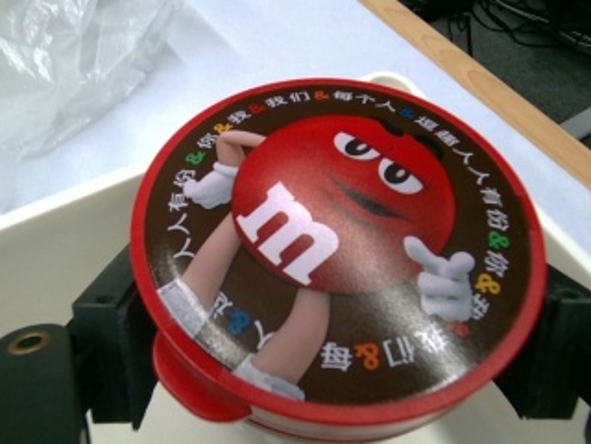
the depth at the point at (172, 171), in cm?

6.0 cm

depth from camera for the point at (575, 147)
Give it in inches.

10.6 in

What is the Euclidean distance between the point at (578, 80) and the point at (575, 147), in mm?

1417 mm

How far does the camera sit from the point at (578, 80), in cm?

138.1 cm

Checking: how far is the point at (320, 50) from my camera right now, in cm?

27.4 cm

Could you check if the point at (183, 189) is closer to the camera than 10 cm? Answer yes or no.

yes

